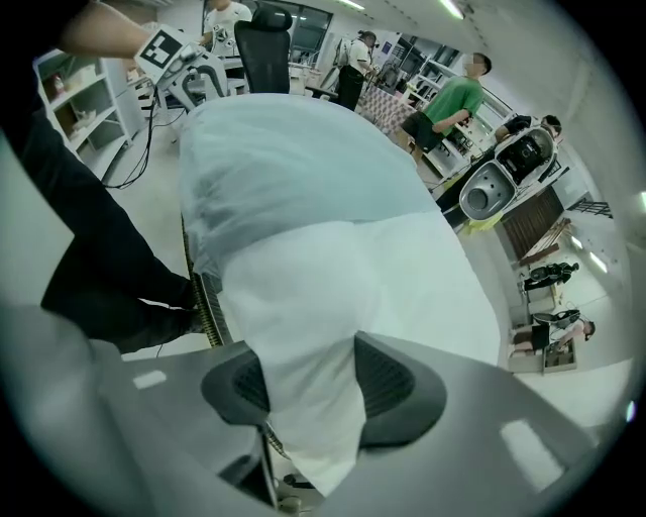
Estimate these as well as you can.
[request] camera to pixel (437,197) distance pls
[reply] 2.011 m, roughly.
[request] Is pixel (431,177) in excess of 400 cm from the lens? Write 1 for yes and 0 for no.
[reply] 0
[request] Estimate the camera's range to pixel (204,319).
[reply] Approximately 0.173 m.
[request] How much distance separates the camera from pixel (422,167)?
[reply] Pixel (422,167) sits about 2.248 m away.
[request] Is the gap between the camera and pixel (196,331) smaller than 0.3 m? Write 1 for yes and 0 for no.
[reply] 0
